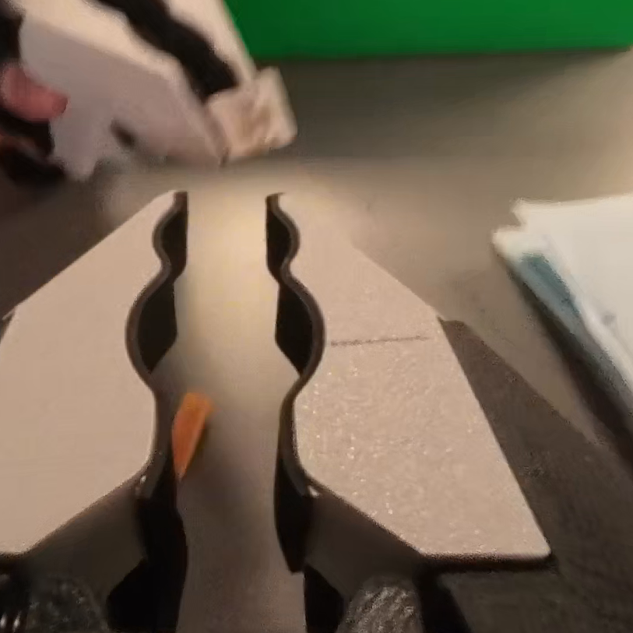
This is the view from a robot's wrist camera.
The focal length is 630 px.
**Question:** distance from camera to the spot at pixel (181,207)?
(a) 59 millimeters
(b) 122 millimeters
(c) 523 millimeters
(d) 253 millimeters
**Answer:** b

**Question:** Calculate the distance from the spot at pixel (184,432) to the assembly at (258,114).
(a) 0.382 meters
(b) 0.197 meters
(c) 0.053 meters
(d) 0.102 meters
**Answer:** d

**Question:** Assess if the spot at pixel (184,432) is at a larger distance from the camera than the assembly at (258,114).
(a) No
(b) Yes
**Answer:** b

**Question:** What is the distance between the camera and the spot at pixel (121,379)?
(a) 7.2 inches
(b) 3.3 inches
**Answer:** b

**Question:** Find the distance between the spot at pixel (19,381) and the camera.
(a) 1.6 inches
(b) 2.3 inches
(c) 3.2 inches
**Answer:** c

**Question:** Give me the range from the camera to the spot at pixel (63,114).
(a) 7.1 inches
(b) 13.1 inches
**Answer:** a

